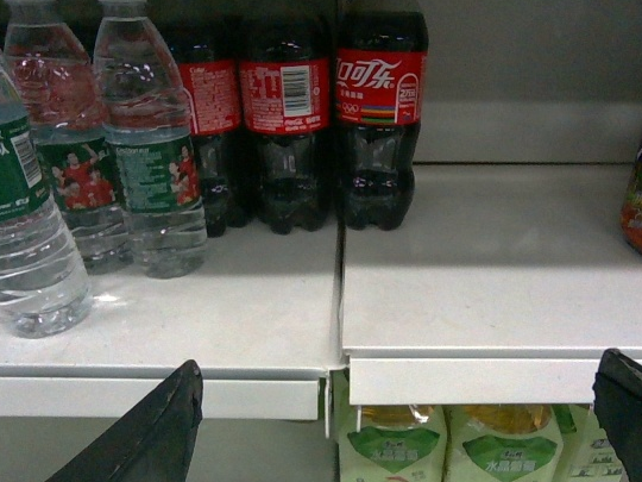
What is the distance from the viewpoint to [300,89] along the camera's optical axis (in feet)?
1.312

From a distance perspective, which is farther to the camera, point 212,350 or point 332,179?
point 332,179

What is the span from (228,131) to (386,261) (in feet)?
0.591

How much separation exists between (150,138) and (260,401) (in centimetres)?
20.3

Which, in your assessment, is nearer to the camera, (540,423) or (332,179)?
(540,423)

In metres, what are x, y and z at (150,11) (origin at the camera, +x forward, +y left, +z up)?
(0.399, 0.138, 0.186)

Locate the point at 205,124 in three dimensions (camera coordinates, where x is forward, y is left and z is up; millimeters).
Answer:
(414, 98, 99)

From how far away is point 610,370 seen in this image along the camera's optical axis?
0.298 ft

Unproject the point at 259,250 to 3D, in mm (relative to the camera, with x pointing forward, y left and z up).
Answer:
(447, 57, -9)

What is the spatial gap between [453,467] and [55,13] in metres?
0.469

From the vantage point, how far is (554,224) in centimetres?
46.3

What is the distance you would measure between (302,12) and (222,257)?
22.0 centimetres

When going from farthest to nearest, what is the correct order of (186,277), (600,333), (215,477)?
(215,477), (186,277), (600,333)

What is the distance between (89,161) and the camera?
372mm

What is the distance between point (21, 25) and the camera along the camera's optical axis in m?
0.340

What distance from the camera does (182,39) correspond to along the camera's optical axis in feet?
1.280

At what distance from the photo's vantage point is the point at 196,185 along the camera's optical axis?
39.6cm

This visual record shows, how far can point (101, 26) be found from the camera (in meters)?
0.340

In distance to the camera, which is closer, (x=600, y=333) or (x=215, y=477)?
(x=600, y=333)

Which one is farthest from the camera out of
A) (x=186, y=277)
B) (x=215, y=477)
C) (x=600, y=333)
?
(x=215, y=477)

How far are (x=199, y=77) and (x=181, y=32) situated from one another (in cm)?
3.6

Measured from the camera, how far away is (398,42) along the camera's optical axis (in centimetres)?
38.2

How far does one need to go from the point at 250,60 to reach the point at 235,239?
16.4 centimetres
